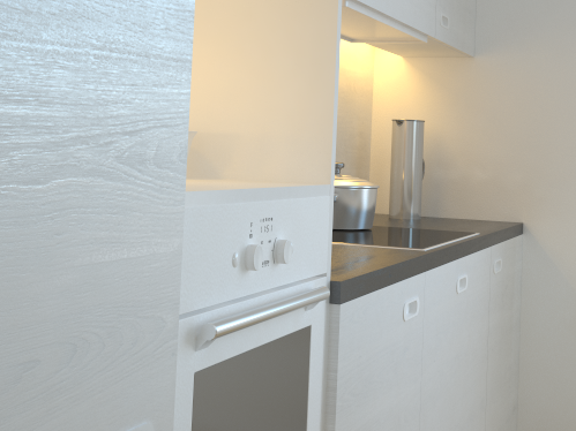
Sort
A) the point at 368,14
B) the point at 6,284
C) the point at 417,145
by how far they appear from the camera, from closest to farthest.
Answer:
the point at 6,284, the point at 368,14, the point at 417,145

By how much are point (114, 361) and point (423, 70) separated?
2.83 meters

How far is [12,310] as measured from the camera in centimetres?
97

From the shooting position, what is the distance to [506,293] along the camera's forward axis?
3415 millimetres

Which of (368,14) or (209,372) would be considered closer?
(209,372)

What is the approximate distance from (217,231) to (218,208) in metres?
0.03

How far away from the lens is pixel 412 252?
7.90 ft

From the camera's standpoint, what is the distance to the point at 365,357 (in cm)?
200

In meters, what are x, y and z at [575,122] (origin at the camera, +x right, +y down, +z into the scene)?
(1.03, -0.33, 3.60)

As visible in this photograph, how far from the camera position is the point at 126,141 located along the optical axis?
113 cm

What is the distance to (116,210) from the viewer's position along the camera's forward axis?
44.2 inches

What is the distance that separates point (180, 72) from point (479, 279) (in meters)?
1.92

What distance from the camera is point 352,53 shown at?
3.63 m

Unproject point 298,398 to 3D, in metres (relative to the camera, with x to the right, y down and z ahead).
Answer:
(0.02, 0.30, 1.73)

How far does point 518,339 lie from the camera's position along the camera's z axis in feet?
12.1

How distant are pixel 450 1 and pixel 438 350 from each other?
4.32 feet

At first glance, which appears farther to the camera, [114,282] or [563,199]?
[563,199]

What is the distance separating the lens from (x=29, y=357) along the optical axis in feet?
3.29

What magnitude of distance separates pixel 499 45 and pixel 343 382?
7.00 ft

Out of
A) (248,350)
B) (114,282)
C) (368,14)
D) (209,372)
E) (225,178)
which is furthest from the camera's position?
(368,14)

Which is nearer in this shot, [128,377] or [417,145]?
[128,377]

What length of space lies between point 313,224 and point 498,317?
66.9 inches

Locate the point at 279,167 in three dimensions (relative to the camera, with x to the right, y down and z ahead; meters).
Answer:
(-0.01, -0.09, 1.85)
